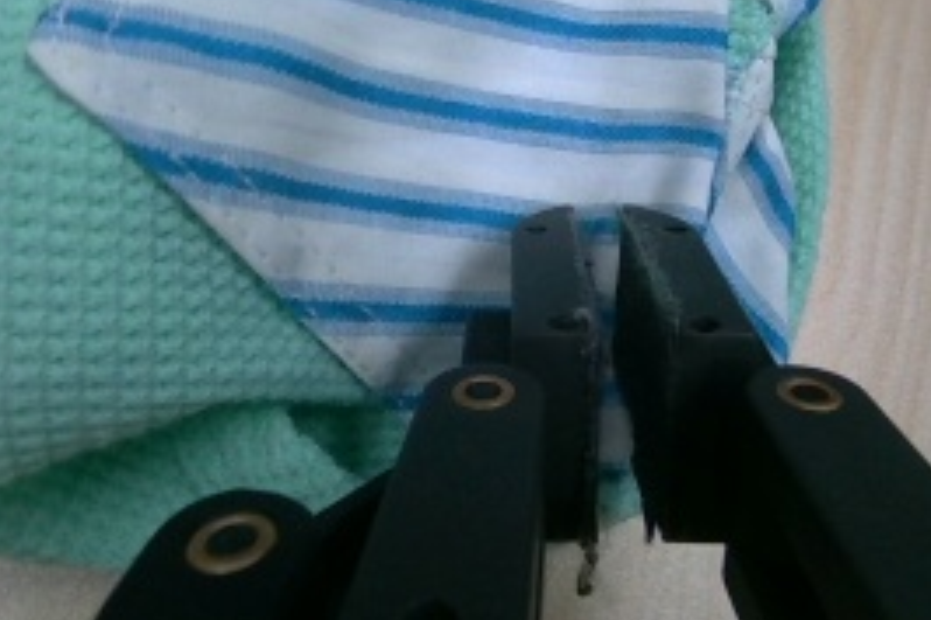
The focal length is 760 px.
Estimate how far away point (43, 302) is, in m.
0.080
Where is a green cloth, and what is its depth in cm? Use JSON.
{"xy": [71, 376], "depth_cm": 7.9}
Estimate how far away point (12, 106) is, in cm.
8.7
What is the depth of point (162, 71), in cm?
8.9
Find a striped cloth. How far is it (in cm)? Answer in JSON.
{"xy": [390, 36], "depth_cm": 10.0}
